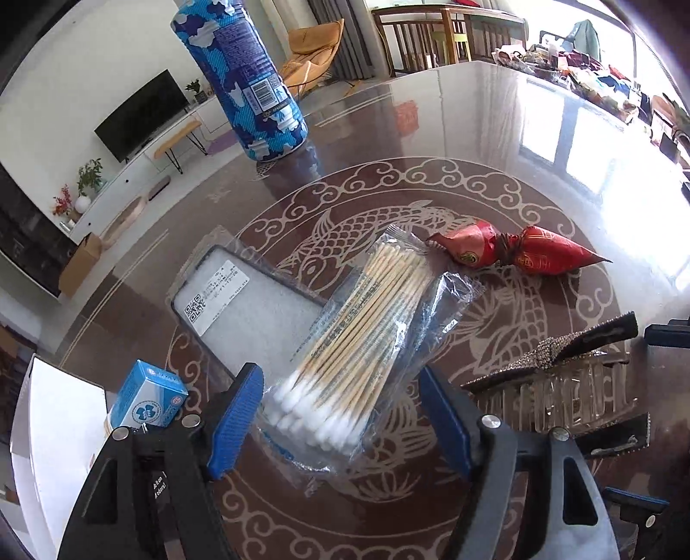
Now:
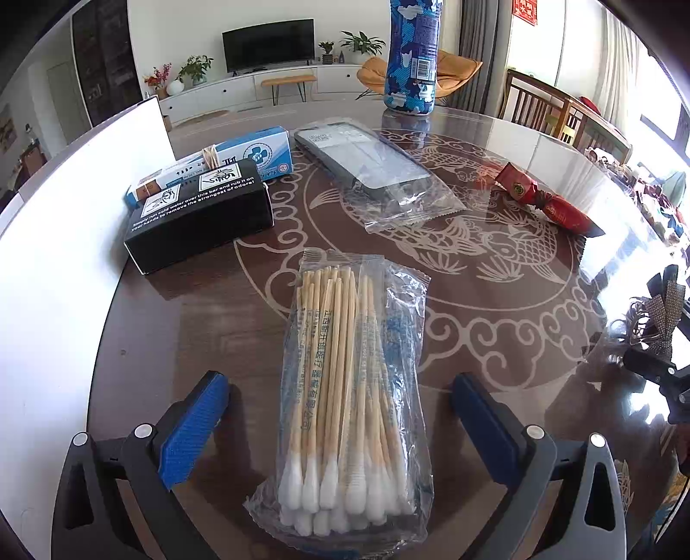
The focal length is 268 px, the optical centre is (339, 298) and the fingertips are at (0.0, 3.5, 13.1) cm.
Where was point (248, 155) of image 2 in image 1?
[137, 416]
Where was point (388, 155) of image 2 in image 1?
[278, 308]
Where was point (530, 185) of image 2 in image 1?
[483, 244]
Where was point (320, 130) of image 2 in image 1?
[191, 288]
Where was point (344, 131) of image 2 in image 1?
[217, 272]
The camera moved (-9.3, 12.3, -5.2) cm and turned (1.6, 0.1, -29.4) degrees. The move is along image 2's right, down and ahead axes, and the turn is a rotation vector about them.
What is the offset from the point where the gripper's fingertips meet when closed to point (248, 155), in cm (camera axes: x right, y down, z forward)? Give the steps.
Same point in image 1: (137, 416)
Lens distortion: too large to triangulate
Depth by eye ≈ 18.5 cm
Right of the camera ≈ -7.3 cm
Down from the camera ≈ -11.6 cm
From the fingertips = (right, down, depth) - fingertips = (-7.3, -11.6, 18.5) - (0.0, 3.5, 13.1) = (-7.3, -15.1, 5.4) cm
If I closed now, would that point be between the fingertips? no
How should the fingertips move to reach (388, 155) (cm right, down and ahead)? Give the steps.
Same point in image 1: (278, 308)
Lens distortion: too large to triangulate
Depth by eye ≈ 22.5 cm
Right of the camera ≈ 4.7 cm
Down from the camera ≈ -13.6 cm
From the fingertips = (right, down, depth) - fingertips = (4.7, -13.6, 22.5) - (0.0, 3.5, 13.1) = (4.7, -17.1, 9.4) cm
If I closed now, would that point be between the fingertips? no
